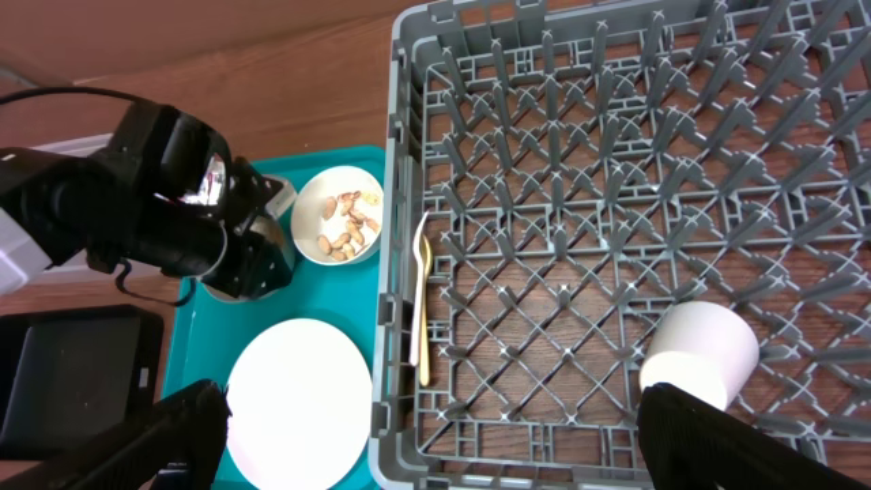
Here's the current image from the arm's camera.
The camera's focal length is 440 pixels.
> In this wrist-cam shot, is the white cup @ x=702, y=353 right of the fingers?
Yes.
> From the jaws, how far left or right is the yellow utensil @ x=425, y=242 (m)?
0.009 metres to the left.
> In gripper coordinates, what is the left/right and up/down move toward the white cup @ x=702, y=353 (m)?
0.190 metres to the right / 0.128 metres down.
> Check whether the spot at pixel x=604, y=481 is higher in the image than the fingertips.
No.
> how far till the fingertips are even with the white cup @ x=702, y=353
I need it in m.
0.178 metres.
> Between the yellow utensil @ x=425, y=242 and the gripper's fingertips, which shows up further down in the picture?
The gripper's fingertips.
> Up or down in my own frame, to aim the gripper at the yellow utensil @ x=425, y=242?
Down.
